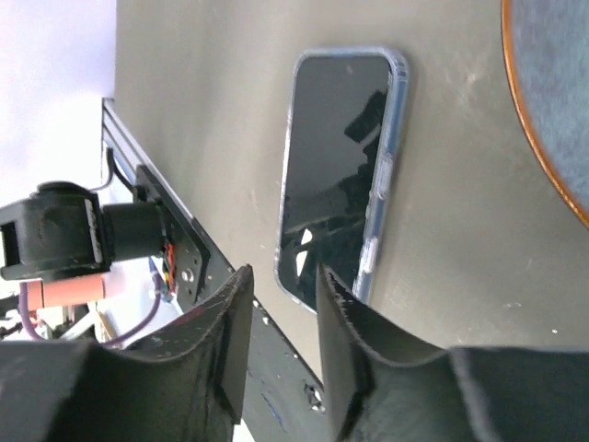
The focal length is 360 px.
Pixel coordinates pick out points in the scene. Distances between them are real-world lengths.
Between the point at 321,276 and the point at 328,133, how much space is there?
0.304ft

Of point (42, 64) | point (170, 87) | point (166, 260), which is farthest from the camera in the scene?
point (42, 64)

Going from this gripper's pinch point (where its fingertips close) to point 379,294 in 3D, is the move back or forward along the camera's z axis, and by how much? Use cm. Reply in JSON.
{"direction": "forward", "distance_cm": 4.4}

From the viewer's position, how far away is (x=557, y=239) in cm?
12.7

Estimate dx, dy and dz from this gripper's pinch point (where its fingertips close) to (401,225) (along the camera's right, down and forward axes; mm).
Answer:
(56, -20, 28)

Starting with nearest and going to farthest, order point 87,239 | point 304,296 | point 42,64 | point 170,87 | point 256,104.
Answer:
point 304,296
point 256,104
point 87,239
point 170,87
point 42,64

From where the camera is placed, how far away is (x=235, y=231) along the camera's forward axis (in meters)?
0.305

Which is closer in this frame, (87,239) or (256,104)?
(256,104)

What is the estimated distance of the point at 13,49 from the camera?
1.585ft

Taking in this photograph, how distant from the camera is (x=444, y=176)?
0.157 meters

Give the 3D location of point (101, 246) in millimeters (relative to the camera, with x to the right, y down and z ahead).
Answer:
(-182, 21, 338)

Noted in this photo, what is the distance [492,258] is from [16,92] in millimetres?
637

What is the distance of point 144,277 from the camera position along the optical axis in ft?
1.716

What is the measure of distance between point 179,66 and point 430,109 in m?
0.281

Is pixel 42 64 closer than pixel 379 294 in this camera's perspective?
No

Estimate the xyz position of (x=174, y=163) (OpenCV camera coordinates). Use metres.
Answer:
(-0.130, -0.066, 0.391)

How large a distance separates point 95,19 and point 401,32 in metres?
0.527

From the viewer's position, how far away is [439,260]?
164 mm

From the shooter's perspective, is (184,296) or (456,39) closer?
(456,39)

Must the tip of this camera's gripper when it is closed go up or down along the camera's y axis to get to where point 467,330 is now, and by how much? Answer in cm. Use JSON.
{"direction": "down", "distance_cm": 2.6}

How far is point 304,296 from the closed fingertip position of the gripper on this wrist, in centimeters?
8.4

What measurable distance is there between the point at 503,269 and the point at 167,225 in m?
0.328

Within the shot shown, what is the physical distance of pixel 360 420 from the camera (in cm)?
6.2

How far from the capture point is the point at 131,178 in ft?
1.716

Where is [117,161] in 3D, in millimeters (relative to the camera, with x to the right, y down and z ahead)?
(-281, -99, 569)

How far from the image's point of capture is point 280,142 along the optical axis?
244 millimetres
